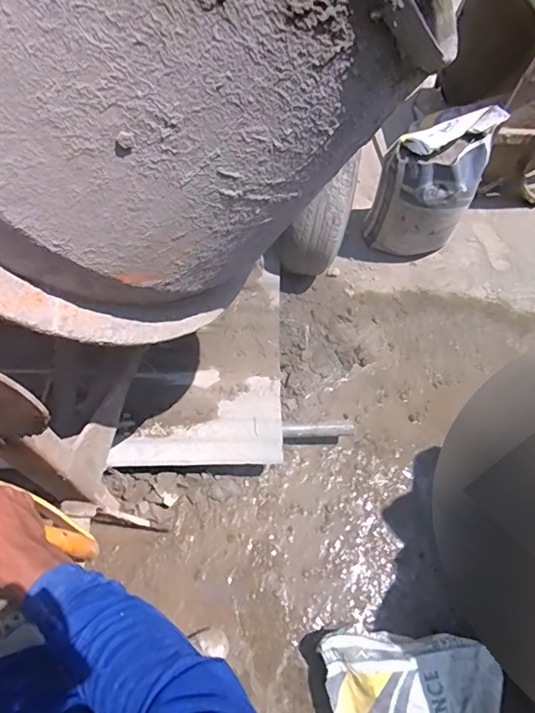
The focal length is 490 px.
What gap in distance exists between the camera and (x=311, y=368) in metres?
1.674

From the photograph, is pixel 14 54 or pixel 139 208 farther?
pixel 139 208

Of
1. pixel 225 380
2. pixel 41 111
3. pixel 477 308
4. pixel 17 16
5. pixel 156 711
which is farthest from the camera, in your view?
pixel 477 308

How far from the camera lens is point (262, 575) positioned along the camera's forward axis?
1.381 m

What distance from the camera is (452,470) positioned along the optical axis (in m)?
1.497

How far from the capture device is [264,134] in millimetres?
538

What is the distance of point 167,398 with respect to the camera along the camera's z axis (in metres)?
1.533

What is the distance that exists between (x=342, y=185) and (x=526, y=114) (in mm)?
857

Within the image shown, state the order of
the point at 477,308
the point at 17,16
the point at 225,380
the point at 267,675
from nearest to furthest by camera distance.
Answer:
the point at 17,16
the point at 267,675
the point at 225,380
the point at 477,308

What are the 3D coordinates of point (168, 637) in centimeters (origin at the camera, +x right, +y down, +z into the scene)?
(-8.0, 22.6, 39.8)

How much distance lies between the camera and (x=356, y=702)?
1175 millimetres

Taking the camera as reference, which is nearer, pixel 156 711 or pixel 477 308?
pixel 156 711

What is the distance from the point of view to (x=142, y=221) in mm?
570

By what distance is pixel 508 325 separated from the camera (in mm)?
1806

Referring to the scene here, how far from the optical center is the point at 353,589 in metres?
1.386

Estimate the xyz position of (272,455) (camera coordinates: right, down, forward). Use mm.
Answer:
(13, 281, 1409)

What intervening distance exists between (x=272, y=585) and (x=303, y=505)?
9.28 inches

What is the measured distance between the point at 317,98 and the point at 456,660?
128.3 cm

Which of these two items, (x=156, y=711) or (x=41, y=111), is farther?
(x=41, y=111)

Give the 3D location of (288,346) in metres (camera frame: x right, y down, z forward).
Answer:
(0.073, -0.034, 1.697)

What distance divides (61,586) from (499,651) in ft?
4.221

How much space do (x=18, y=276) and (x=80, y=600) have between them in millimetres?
384

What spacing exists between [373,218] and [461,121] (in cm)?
42.2
